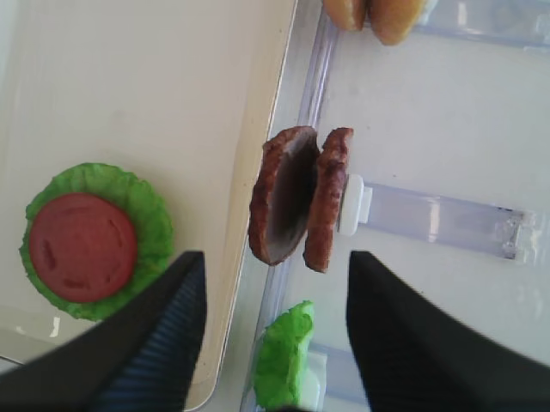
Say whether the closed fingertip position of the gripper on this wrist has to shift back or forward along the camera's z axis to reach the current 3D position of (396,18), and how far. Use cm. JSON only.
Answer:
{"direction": "forward", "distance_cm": 12.3}

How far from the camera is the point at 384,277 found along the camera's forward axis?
100 mm

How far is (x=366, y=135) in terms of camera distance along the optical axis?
310 millimetres

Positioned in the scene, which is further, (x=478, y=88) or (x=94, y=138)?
(x=94, y=138)

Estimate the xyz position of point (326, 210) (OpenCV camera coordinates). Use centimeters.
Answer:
(2.6, 0.9, 21.8)

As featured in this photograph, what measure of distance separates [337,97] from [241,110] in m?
0.074

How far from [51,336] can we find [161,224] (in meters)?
0.143

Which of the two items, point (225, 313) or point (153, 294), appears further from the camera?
point (225, 313)

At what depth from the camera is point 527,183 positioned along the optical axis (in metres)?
0.291

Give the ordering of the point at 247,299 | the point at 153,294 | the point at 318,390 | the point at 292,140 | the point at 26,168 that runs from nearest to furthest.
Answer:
the point at 153,294
the point at 292,140
the point at 318,390
the point at 247,299
the point at 26,168

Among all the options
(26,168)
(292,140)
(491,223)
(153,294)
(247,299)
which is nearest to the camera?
(153,294)

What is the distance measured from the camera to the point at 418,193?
11.91 inches

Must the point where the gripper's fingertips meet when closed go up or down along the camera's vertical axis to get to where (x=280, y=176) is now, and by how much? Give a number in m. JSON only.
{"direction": "up", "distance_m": 0.034}

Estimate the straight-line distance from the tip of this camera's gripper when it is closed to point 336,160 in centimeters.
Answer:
11.2

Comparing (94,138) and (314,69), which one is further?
(94,138)

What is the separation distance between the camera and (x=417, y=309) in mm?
86

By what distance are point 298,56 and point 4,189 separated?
0.268 m

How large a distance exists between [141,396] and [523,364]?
60 mm

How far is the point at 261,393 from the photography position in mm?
304

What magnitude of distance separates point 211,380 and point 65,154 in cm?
21.5

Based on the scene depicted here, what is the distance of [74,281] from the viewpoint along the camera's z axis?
31.2 cm

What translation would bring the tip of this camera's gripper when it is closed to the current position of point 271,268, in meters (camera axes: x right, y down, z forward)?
(-0.004, 0.032, 0.196)

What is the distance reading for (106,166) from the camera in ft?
1.043

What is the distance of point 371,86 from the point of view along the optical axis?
310mm

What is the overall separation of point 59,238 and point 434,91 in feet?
0.964

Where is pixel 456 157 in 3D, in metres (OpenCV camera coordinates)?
(0.127, -0.025, 0.299)

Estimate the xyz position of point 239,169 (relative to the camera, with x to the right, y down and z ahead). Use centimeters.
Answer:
(-2.9, -1.8, 32.3)
